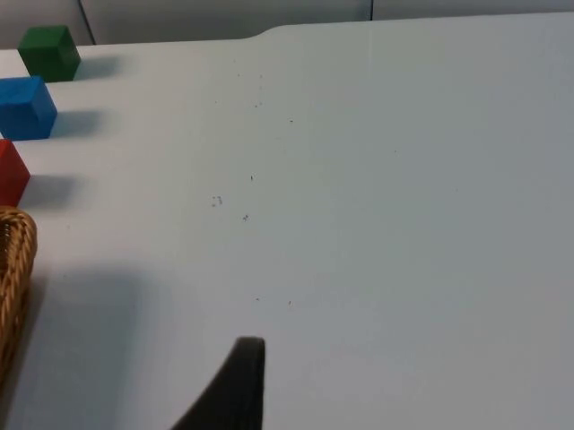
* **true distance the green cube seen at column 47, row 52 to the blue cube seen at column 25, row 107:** 11.1 cm
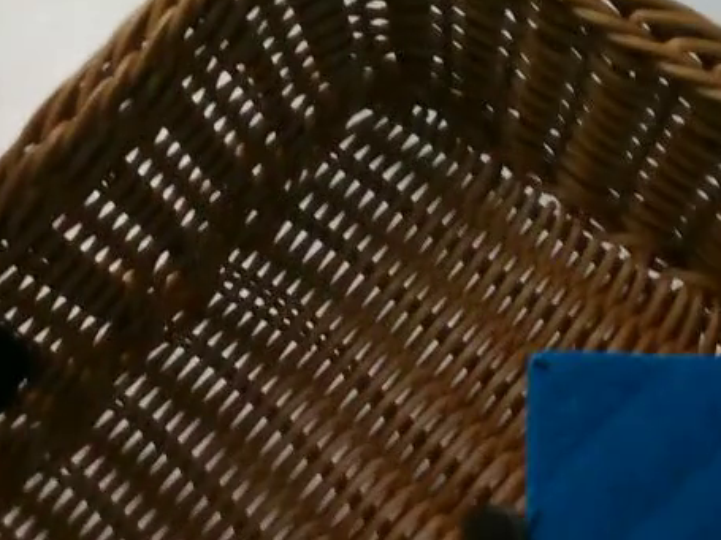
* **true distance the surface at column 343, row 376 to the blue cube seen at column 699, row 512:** 22.7 cm
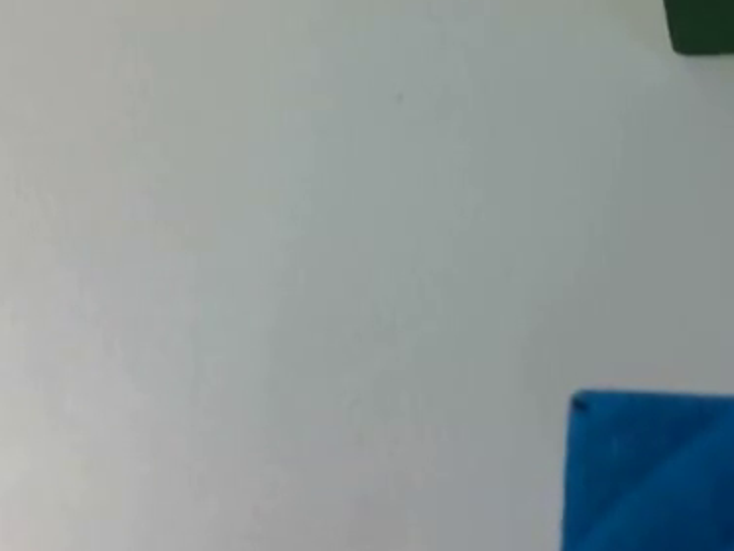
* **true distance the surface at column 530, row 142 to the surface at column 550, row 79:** 1.1 cm
